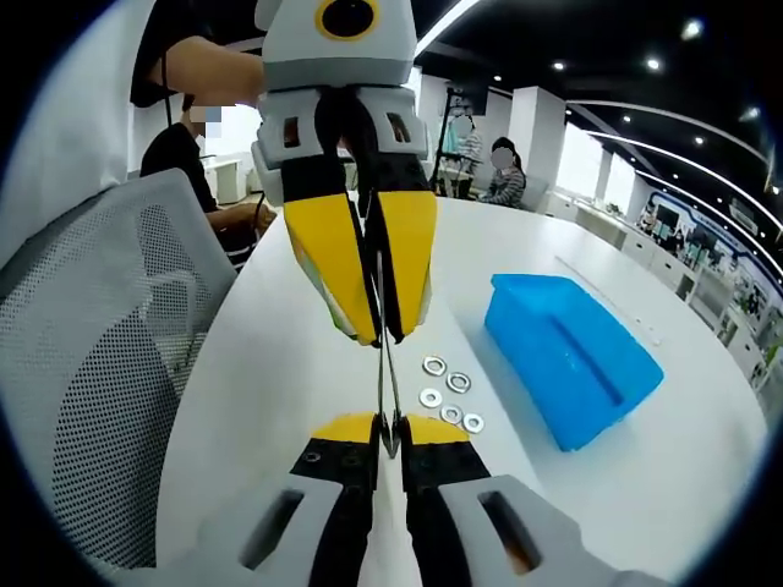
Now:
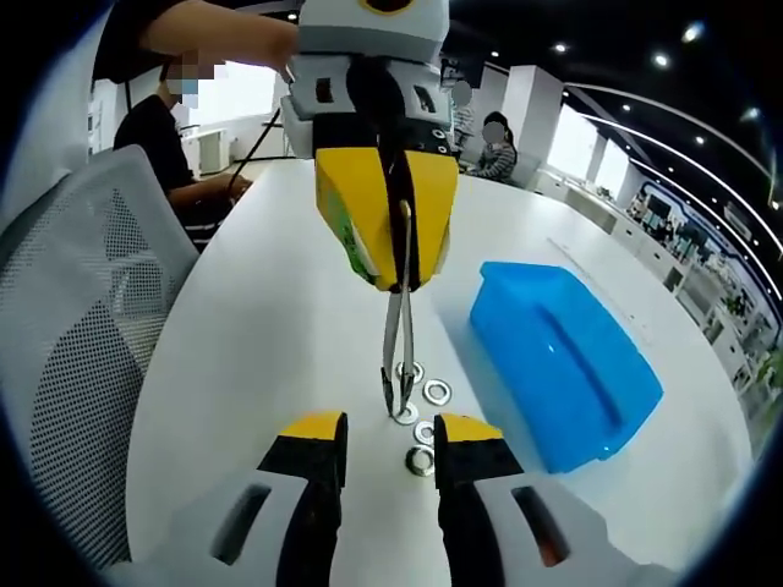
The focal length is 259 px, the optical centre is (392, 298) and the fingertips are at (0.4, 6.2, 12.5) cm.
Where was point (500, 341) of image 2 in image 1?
[511, 339]
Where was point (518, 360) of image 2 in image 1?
[527, 352]
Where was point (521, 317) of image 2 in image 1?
[531, 322]
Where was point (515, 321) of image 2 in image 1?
[525, 325]
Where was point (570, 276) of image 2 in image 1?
[574, 285]
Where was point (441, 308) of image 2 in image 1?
[457, 312]
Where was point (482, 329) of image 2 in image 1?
[495, 331]
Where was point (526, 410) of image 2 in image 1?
[538, 397]
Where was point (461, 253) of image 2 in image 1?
[473, 268]
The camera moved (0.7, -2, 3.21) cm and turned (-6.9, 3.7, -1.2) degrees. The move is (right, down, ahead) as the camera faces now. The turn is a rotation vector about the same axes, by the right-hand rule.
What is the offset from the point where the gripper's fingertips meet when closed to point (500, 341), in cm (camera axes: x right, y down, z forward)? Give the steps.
In image 1: (511, 339)
Lens distortion: small
Corrected for the turn = (511, 339) rotated by (6.9, -3.7, 1.2) degrees = (489, 309)
Parallax in y = 309 - 341 = -32 px
Pixels from centre = 309 - 298 = 11 px
Depth = (focal length * move down - pixels from centre * move ahead) / parallax = (259 * (-2) - 11 * 3.21) / (-32) = (-518 - 35.31) / (-32) = -553.31 / (-32) = 17.3 cm
Right of the camera ≈ 7.8 cm
Down from the camera ≈ 3.1 cm
From the fingertips = (right, down, depth) - fingertips = (7.8, 3.1, 17.3) - (0.4, 6.2, 12.5) = (7.4, -3.1, 4.8) cm
Is that point where the fingertips would close? no
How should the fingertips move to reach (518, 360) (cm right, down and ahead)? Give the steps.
In image 1: (527, 352)
Lens distortion: large, but it has little effect on this depth
Corrected for the turn = (527, 352) rotated by (6.9, -3.7, 1.2) degrees = (503, 321)
Parallax in y = 321 - 360 = -39 px
Pixels from centre = 321 - 298 = 23 px
Depth = (focal length * move down - pixels from centre * move ahead) / parallax = (259 * (-2) - 23 * 3.21) / (-39) = (-518 - 73.83) / (-39) = -591.83 / (-39) = 15.2 cm
Right of the camera ≈ 8.2 cm
Down from the camera ≈ 4.0 cm
From the fingertips = (right, down, depth) - fingertips = (8.2, 4.0, 15.2) - (0.4, 6.2, 12.5) = (7.8, -2.2, 2.7) cm
Is that point where the fingertips would close? no
